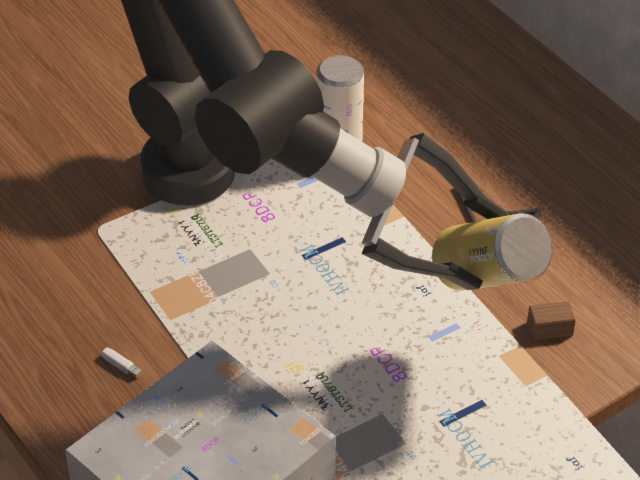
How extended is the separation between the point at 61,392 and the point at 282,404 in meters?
0.249

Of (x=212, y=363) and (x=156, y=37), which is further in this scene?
(x=156, y=37)

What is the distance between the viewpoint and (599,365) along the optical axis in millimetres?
1826

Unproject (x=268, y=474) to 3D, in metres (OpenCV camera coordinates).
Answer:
(-0.048, 0.220, 1.643)

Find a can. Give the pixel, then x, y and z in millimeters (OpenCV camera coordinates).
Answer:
(496, 250), at (167, 10, 1656)

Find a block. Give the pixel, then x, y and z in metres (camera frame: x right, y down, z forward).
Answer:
(551, 320), at (0.242, 0.084, 1.832)

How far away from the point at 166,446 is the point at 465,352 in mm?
352

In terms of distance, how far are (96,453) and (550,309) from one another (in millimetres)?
507

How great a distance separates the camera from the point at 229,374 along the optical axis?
172.7 cm

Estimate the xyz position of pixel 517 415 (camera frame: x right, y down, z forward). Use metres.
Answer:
(0.201, 0.178, 1.778)

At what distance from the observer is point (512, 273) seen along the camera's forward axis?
165.9 centimetres

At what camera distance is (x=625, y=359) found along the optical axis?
1.831 m

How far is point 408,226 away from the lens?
1962mm

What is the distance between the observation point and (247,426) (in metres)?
1.682

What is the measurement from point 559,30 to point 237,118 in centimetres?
74.6

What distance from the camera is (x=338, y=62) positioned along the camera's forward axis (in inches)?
76.84

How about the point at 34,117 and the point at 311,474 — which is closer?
the point at 311,474

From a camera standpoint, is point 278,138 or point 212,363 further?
point 212,363

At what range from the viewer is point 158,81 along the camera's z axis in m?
1.885
